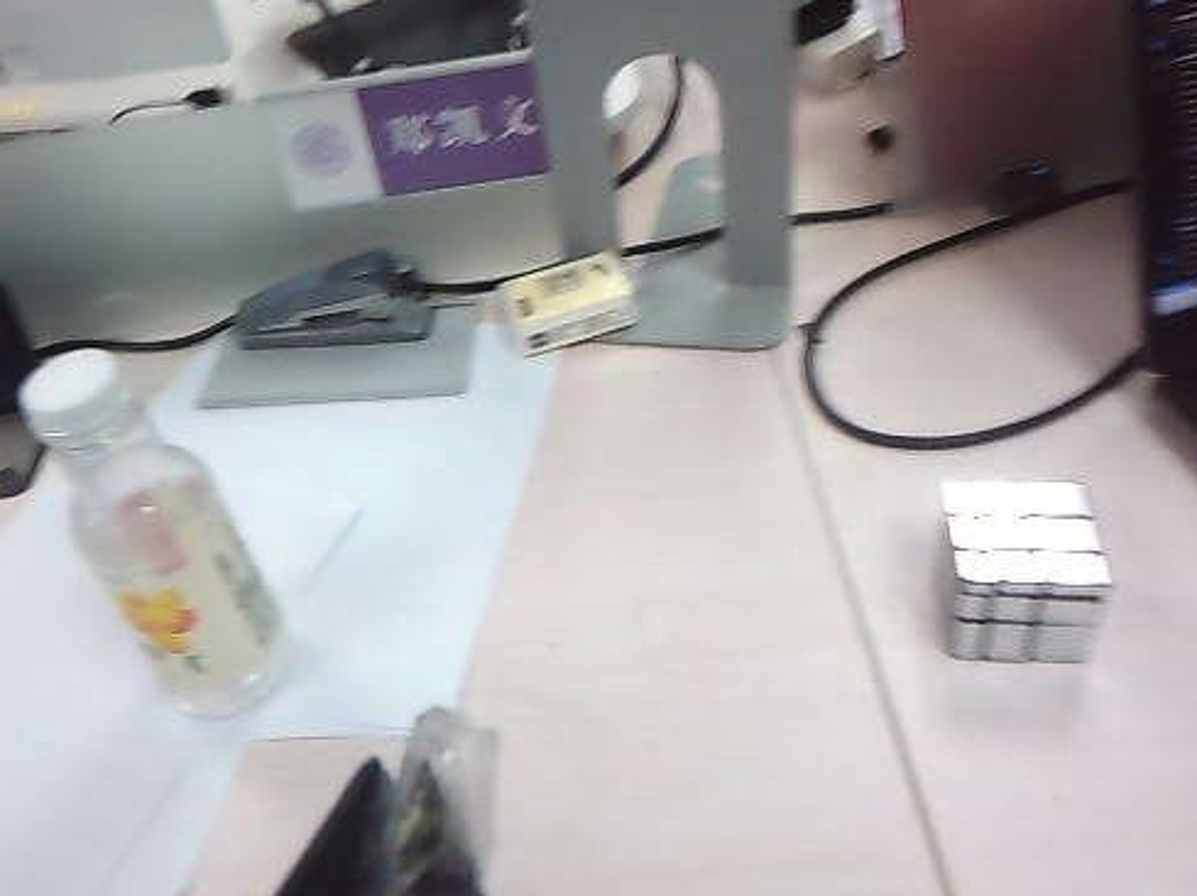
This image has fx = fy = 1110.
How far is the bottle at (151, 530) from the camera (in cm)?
46.1
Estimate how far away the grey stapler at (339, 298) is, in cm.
77.0
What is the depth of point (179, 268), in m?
0.787
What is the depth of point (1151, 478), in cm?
57.0
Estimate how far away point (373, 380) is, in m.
0.729
